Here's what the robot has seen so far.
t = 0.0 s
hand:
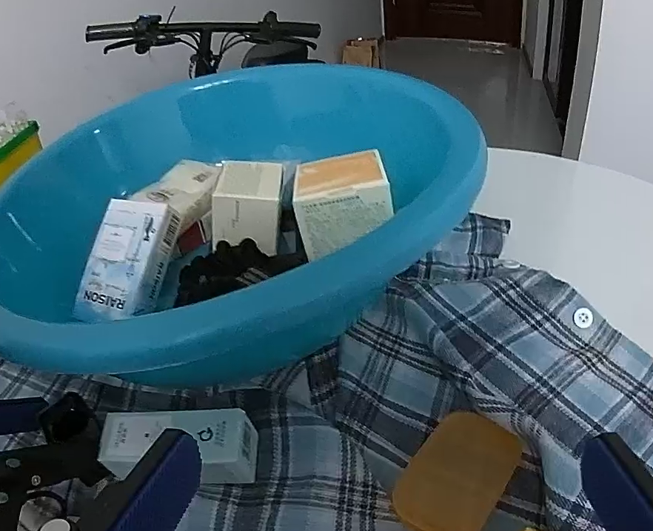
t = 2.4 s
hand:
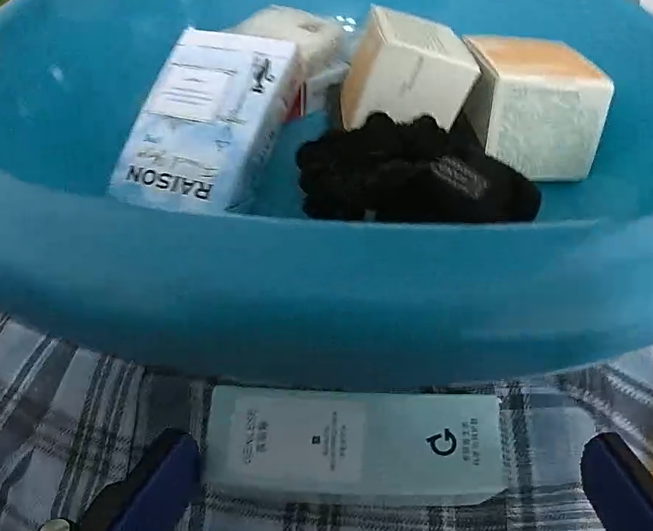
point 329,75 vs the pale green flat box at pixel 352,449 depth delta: 11.7 cm.
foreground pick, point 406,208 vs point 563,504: Point 563,504.
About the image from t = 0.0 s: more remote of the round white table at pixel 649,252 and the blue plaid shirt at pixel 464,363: The round white table.
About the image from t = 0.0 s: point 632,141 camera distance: 123.8 cm.
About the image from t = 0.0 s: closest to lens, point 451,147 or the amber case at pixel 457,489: The amber case at pixel 457,489.
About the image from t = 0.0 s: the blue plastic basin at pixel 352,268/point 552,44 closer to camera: The blue plastic basin at pixel 352,268.
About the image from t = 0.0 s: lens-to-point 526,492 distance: 16.8 cm.
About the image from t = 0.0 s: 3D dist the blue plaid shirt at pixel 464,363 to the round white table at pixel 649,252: 20.7 cm.
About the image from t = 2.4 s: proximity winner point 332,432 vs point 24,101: Point 332,432.
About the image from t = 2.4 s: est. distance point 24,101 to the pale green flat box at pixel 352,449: 17.9 cm.
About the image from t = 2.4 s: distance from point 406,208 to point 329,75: 11.2 cm.
